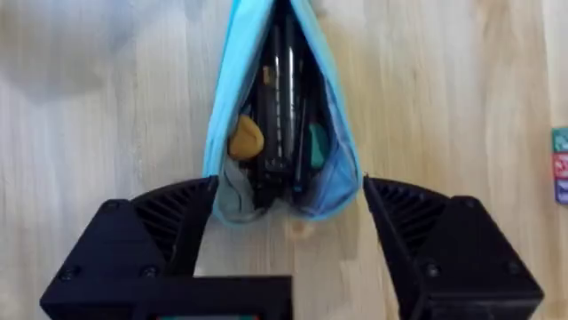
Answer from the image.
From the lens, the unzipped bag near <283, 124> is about 11.4 inches away.
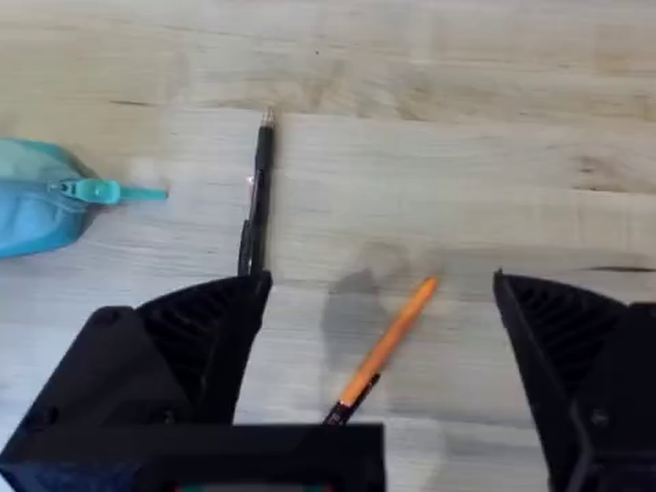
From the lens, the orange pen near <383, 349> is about 14.5 inches away.
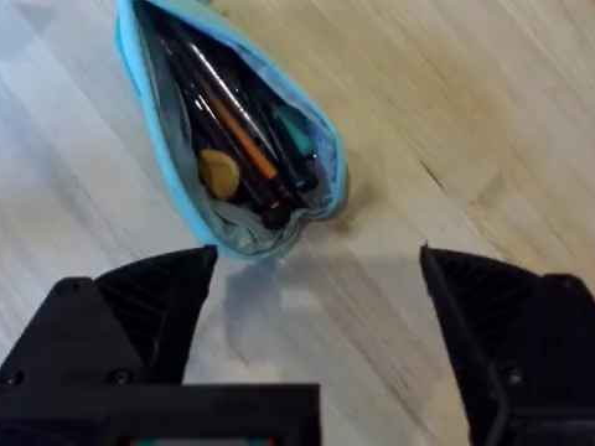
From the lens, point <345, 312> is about 14.2 inches away.
